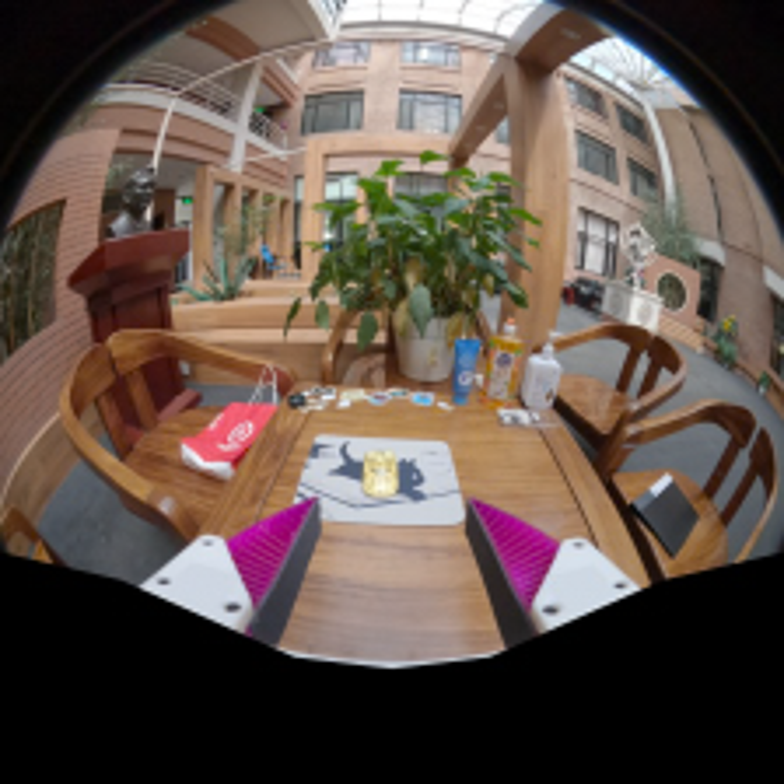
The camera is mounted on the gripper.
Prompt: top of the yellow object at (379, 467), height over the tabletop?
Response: 2.0 cm

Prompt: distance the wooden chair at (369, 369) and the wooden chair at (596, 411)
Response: 100.2 cm

